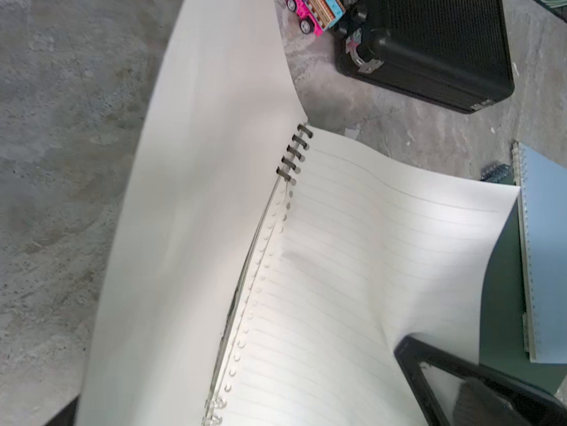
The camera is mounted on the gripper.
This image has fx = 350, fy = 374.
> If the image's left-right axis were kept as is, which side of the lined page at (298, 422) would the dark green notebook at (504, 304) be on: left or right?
Right
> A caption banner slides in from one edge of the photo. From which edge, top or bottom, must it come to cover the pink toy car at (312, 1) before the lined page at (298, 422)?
Top
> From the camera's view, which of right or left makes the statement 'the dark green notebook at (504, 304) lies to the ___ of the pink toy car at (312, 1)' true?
Right
